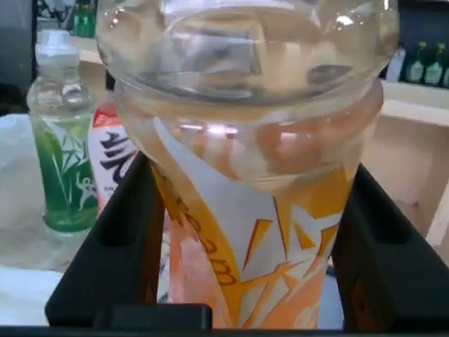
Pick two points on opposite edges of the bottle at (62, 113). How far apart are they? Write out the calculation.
Actual size ≈ 22.2 cm
Edges: (50, 30), (79, 231)
Apparent size = √((79 − 50)² + (231 − 30)²) = 203 px
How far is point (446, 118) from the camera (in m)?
0.41
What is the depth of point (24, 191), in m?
0.43
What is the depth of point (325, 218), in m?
0.09
